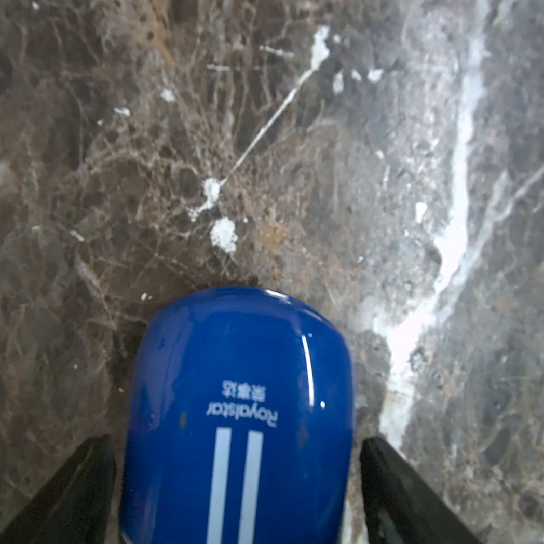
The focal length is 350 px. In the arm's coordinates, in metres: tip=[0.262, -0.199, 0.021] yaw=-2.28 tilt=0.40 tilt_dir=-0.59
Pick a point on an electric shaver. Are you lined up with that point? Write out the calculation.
Electric shaver: at (237, 376)
Spot straight below the gripper: (235, 452)
Error right in the image: about 0.001 m
Error up in the image: about 0.028 m
Image right, in the arm's axes = (cos(yaw), sin(yaw)) = (cos(-2.28), sin(-2.28)) = (-0.651, -0.759)
Image up, in the arm's axes = (-sin(yaw), cos(yaw)) = (0.759, -0.651)
Move = error right * image right + error up * image up = 0.001 * (-0.651, -0.759) + 0.028 * (0.759, -0.651) = (0.021, -0.019) m
Target = tip + move = (0.262, -0.199) + (0.021, -0.019) = (0.283, -0.218) m
Length of the move = sqrt(0.021^2 + (-0.019)^2) = 0.028 m
Lined up (within 0.02 m)? 0.028 >= 0.02, so no
